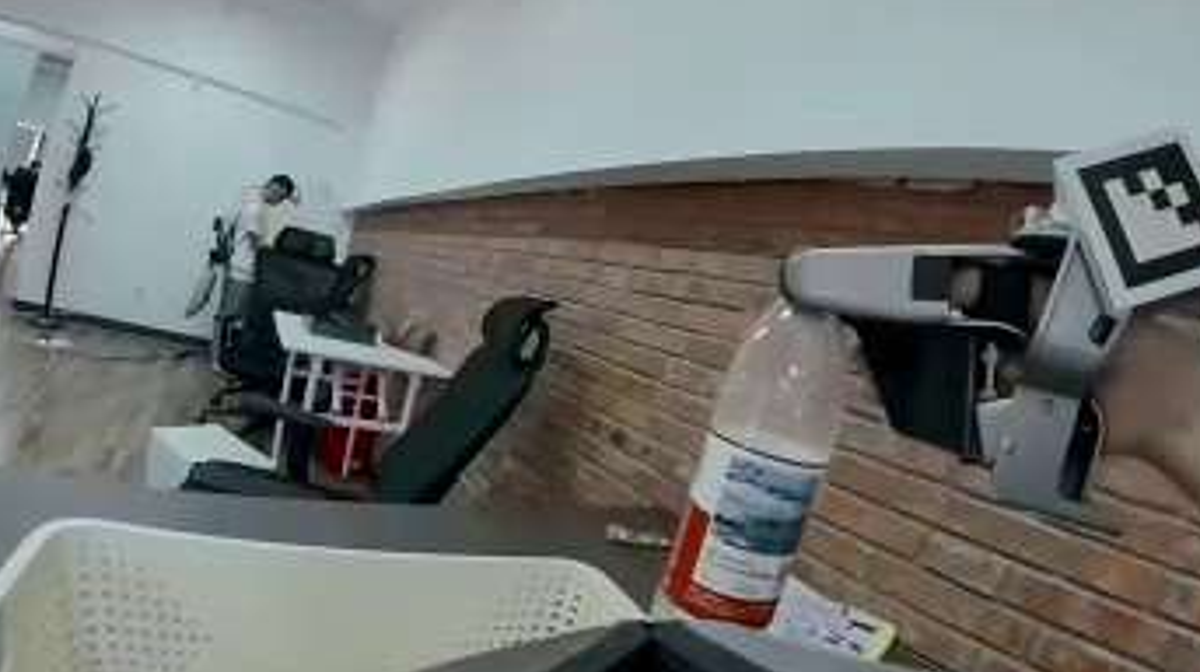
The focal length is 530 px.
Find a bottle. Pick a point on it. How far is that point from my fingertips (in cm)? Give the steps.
Where the fingertips would meet: pixel (672, 605), depth ≈ 11.0 cm
Bottle: pixel (760, 474), depth ≈ 25.0 cm
Ahead = object depth − fingertip depth = 25.0 − 11.0 = 14.0 cm
Right of the fingertips ≈ 5.3 cm
Down from the fingertips ≈ 0.1 cm
Straight-line distance = √(ahead² + right² + down²) = √(14.0² + 5.3² + 0.1²) = 15.0 cm
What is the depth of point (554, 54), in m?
1.526
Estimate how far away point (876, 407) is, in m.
0.773
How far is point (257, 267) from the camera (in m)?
2.547
